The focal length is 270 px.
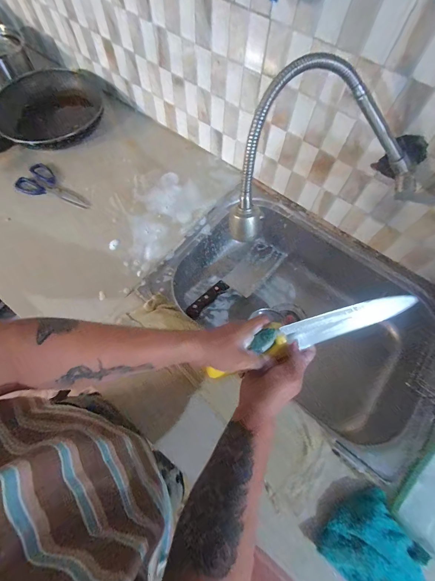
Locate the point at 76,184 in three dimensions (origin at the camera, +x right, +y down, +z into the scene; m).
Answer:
(-0.351, -0.262, 0.677)

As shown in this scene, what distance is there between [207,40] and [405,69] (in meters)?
0.35

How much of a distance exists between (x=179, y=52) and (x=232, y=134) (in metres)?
0.18

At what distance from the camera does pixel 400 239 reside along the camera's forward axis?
22.17 inches

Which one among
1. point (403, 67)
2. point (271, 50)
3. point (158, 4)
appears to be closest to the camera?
point (403, 67)

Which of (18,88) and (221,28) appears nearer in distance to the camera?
(221,28)

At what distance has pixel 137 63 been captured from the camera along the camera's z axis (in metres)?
0.64

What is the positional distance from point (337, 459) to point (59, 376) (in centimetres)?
45.3

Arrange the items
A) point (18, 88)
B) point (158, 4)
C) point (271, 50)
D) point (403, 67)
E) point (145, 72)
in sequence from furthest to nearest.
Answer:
point (18, 88)
point (145, 72)
point (158, 4)
point (271, 50)
point (403, 67)

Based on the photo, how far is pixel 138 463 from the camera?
376mm

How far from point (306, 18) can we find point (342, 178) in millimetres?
254

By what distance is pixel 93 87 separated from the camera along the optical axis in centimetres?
77.5

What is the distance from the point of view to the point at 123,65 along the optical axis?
2.188 feet

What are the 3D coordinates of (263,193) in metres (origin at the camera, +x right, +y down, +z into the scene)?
(0.117, -0.247, 0.691)

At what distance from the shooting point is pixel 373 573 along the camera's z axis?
38.6 cm

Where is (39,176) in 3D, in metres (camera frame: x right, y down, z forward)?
(-0.444, -0.286, 0.680)

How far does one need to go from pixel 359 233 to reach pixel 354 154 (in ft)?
0.59

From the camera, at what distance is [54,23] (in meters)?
0.71

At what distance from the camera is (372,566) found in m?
0.39

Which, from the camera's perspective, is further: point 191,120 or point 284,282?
point 284,282

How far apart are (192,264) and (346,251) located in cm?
37.2

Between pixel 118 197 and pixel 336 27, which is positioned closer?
pixel 336 27

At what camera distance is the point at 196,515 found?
1.051 ft
